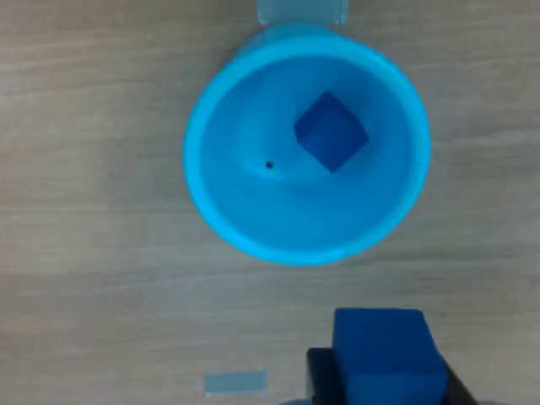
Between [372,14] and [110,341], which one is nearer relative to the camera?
[372,14]

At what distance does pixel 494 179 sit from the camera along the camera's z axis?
29.8cm

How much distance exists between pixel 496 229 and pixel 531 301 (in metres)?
0.066

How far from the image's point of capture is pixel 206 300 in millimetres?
338

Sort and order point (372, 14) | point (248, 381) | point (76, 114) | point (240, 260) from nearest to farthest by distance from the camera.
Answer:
point (372, 14) < point (76, 114) < point (240, 260) < point (248, 381)

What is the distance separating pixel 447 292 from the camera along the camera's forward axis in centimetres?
33.8

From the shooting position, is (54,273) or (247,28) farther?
(54,273)

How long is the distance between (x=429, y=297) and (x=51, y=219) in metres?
0.242

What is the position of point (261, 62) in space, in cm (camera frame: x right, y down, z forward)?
(-0.3, -5.3, 19.1)

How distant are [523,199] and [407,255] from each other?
0.074 meters

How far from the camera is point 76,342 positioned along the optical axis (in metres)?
0.353

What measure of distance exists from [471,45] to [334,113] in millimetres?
81

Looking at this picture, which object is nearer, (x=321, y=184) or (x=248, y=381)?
(x=321, y=184)

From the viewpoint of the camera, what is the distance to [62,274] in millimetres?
326

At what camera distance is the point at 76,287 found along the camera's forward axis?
1.085 feet

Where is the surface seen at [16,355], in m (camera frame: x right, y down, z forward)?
(-0.174, 0.104, 0.359)

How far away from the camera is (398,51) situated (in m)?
0.261

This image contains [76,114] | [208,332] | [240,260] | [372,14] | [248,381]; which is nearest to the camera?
[372,14]

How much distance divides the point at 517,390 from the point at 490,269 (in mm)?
119

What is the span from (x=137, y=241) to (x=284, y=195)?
100 mm

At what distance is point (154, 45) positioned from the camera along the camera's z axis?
0.258 m

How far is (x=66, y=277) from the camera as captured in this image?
0.326 metres

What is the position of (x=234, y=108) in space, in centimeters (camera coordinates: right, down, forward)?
(-1.7, -4.9, 26.1)
